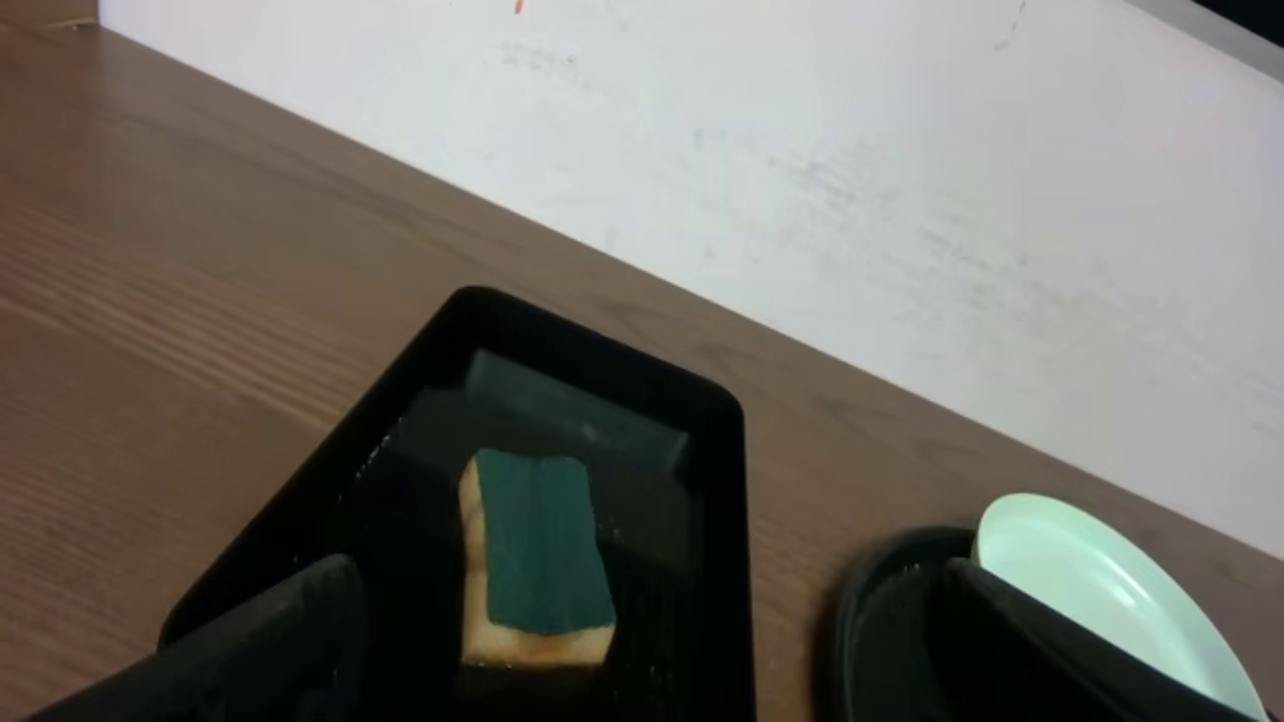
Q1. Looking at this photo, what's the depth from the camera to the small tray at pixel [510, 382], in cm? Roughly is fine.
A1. 39 centimeters

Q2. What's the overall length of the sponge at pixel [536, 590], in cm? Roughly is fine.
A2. 9 centimeters

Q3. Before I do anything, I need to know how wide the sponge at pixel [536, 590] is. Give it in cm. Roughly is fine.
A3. 5 centimeters

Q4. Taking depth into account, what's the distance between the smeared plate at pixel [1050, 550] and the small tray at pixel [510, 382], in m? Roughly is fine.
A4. 0.37 meters

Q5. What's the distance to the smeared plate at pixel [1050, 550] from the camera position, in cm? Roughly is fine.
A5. 44 centimeters

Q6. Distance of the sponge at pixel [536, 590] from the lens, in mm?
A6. 246 millimeters

